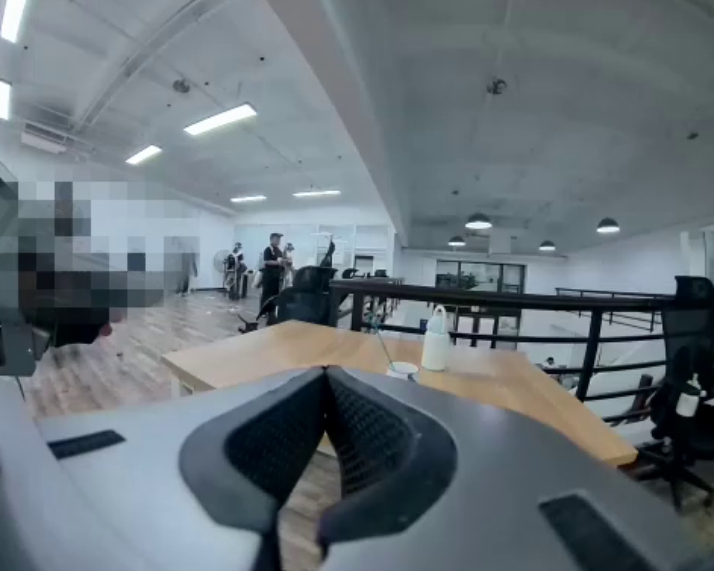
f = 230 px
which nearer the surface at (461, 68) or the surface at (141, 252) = surface at (461, 68)
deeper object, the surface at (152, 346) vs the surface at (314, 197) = surface at (314, 197)
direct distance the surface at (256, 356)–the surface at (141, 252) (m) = 5.64
